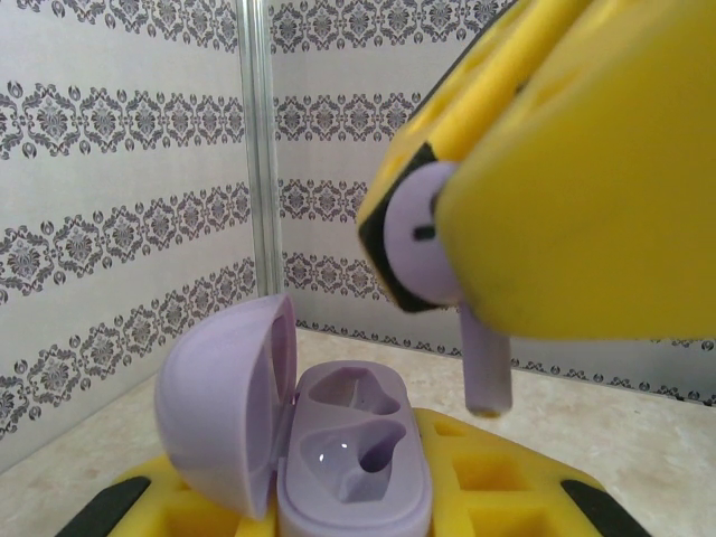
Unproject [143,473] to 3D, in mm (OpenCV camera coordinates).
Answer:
(-31, 31, 66)

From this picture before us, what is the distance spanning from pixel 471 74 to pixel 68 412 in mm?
581

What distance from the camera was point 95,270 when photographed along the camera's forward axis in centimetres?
51.3

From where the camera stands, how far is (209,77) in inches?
25.36

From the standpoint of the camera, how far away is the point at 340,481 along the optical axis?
0.061 metres

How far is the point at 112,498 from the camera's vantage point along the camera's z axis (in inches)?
2.40

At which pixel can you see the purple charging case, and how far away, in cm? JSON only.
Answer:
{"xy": [352, 464], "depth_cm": 6.4}

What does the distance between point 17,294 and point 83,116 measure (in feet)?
0.662

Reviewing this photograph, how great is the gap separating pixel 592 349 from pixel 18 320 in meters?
0.726

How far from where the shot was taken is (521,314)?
0.126 ft

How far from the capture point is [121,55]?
510 mm

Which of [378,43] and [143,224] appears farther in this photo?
[378,43]

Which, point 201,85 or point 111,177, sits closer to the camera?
point 111,177

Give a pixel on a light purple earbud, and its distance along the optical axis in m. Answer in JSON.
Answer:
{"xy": [432, 253], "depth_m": 0.049}

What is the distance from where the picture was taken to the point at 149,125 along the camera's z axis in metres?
0.559

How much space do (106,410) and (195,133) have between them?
1.275ft

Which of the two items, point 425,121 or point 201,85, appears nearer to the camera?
point 425,121

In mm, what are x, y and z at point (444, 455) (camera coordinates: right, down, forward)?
(14, 28, 67)

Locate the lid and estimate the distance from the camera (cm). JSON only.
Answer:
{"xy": [219, 415], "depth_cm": 5.2}

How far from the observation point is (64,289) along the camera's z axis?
18.89 inches
